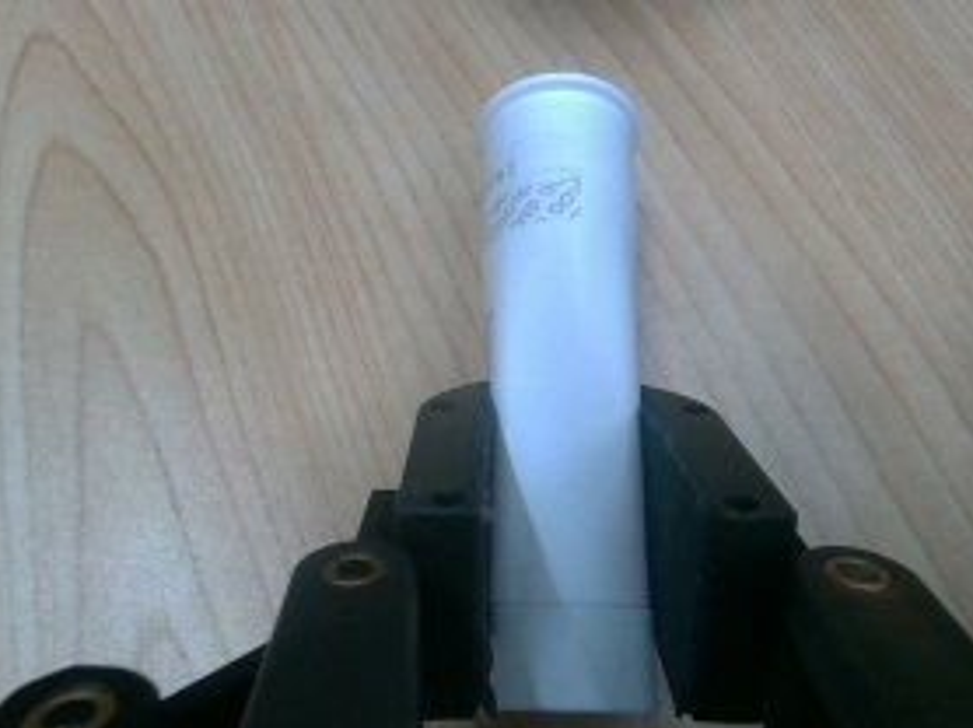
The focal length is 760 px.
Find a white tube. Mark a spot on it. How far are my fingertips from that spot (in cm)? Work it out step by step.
Where the fingertips would meet: pixel (545, 463), depth ≈ 11.2 cm
White tube: pixel (558, 316), depth ≈ 9.6 cm
Forward = object depth - fingertip depth = 9.6 - 11.2 = -1.6 cm
Right of the fingertips ≈ 0.0 cm
Down from the fingertips ≈ -1.9 cm
Straight-line distance = √(forward² + right² + down²) = √((-1.6)² + 0.0² + (-1.9)²) = 2.5 cm
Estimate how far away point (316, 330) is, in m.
0.123
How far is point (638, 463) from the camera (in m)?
0.094
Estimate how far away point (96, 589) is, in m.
0.105
